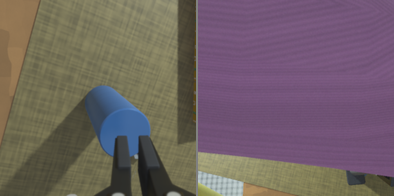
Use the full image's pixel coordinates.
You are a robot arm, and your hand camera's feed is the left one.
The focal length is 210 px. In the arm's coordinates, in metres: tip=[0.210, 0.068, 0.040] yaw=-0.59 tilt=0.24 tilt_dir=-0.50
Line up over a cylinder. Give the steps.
Cylinder: at (115, 119)
Where the gripper would land: (120, 135)
Offset right in the image ≈ -0.003 m
Offset up in the image ≈ 0.012 m
Image right, in the arm's axes = (cos(yaw), sin(yaw)) = (cos(-0.59), sin(-0.59)) = (0.831, -0.556)
Image up, in the arm's axes = (-sin(yaw), cos(yaw)) = (0.556, 0.831)
Move = offset right × image right + offset up × image up = -0.003 × (0.831, -0.556) + 0.012 × (0.556, 0.831) = (0.004, 0.012) m
Goal = tip + move = (0.210, 0.068) + (0.004, 0.012) = (0.214, 0.080) m
Length of the move = √(0.004² + 0.012²) = 0.013 m
Lined up already (within 0.02 m)? 0.013 < 0.02, so yes
